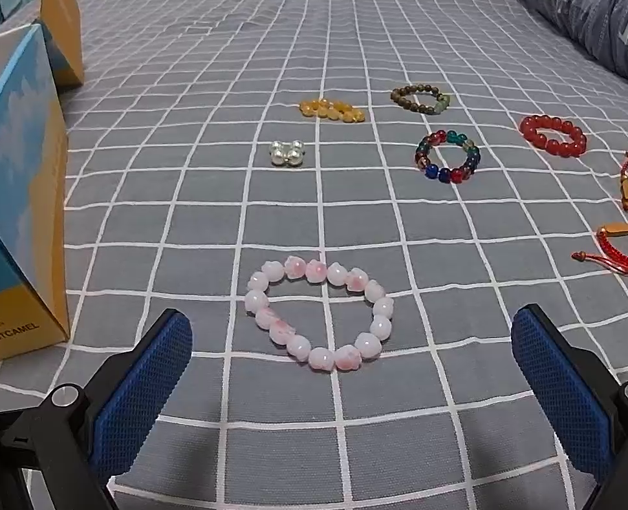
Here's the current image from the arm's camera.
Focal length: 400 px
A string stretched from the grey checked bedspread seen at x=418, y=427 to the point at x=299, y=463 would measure 5.2 cm.
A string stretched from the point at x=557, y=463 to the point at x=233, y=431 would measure 14.1 cm.
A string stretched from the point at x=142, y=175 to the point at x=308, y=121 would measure 15.2 cm.
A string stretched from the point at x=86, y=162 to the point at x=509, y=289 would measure 33.4 cm.
